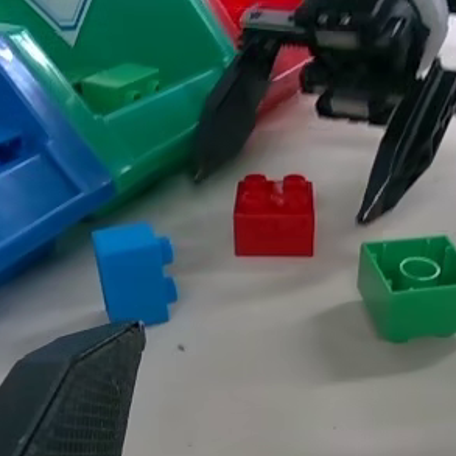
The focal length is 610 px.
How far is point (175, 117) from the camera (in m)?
0.264
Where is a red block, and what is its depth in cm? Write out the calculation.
Position in the image: (274, 210)
Edge pixels: (234, 215), (313, 215)
Size in the image = 313 - 234 = 79 px
Real size ≈ 3.1 cm
Depth = focal length × real size / size in the image = 610 × 3.1 / 79 = 23.9 cm
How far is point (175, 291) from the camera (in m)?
0.217
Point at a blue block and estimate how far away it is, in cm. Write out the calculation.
Position in the image: (133, 257)
Edge pixels: (129, 226), (145, 324)
Size in the image = √((145 - 129)² + (324 - 226)²) = 99 px
Real size ≈ 3.4 cm
Depth = focal length × real size / size in the image = 610 × 3.4 / 99 = 20.9 cm
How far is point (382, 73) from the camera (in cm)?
26.6
